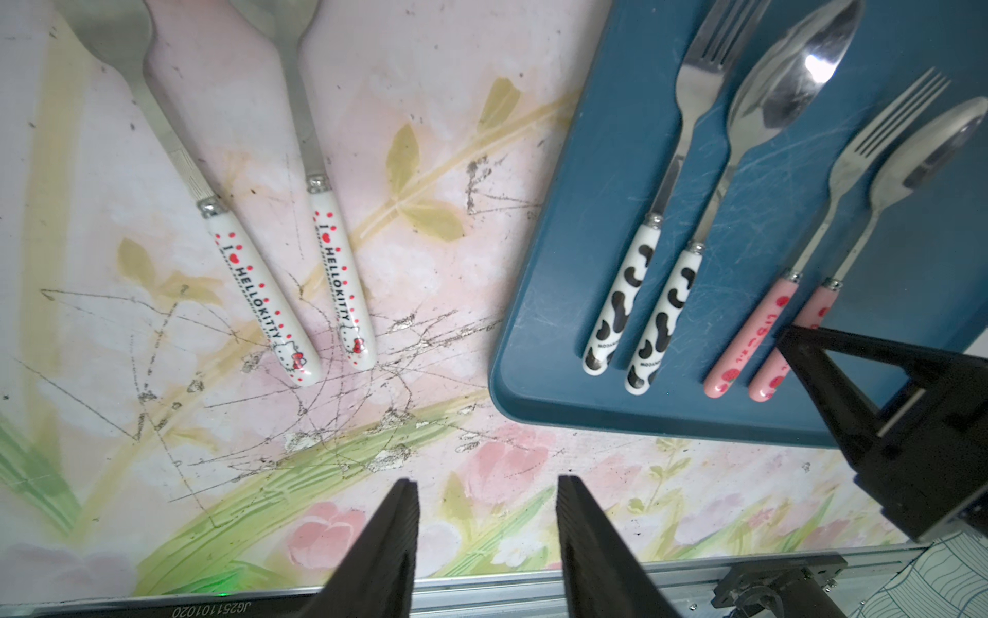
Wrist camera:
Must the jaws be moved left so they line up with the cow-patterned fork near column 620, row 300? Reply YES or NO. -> NO
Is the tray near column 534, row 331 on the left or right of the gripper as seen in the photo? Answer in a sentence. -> Measured against the claw, the tray near column 534, row 331 lies right.
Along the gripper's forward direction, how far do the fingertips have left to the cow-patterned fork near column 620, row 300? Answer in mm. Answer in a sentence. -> The approach-axis offset between the TCP and the cow-patterned fork near column 620, row 300 is 97 millimetres.
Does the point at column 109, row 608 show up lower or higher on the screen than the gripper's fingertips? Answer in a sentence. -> The point at column 109, row 608 is lower in the photo.
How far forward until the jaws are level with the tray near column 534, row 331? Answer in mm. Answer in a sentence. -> Along the tool axis, the tray near column 534, row 331 sits beyond the tool tip by 103 millimetres.
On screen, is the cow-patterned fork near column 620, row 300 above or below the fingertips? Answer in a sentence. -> In the photo, the cow-patterned fork near column 620, row 300 is above the fingertips.
